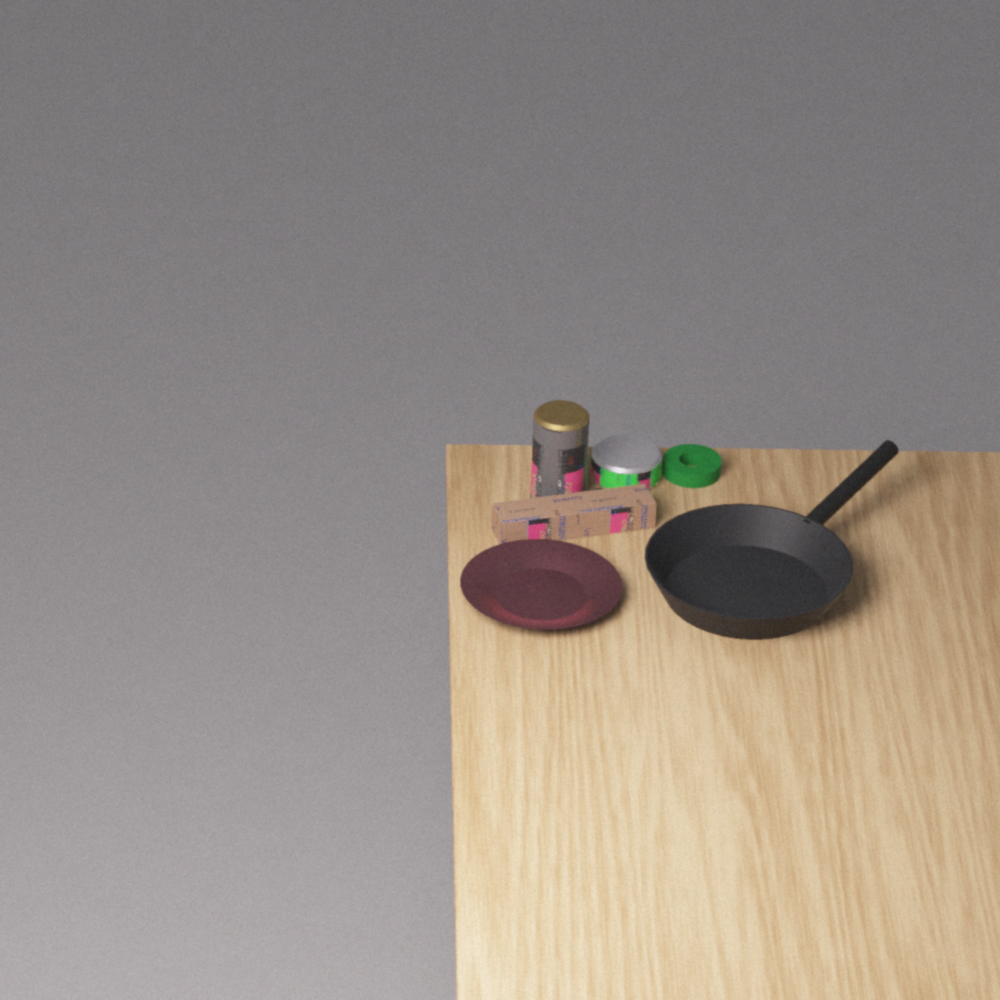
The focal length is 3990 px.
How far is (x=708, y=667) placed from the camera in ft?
14.698

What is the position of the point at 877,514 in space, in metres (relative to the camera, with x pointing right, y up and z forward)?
(0.450, -0.017, 4.758)

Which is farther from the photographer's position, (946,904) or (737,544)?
(737,544)

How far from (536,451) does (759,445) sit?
1821 millimetres

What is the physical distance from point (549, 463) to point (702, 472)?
206 mm

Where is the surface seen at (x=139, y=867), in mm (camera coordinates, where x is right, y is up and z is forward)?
(-497, -507, 5506)

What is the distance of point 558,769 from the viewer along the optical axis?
169.68 inches

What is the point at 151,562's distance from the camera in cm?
614.3

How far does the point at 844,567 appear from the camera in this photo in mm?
4595

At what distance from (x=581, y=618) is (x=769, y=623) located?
0.214 metres

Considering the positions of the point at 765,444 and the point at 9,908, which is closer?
the point at 9,908

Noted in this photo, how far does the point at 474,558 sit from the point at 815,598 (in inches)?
15.58

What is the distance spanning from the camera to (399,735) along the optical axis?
578.5cm

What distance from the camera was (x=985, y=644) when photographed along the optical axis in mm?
4535

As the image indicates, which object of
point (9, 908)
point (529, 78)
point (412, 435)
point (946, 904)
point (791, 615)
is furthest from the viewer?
point (529, 78)

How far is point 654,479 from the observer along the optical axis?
15.692 ft

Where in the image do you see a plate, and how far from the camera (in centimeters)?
(541,584), 460.3 centimeters

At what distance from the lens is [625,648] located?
14.784 feet
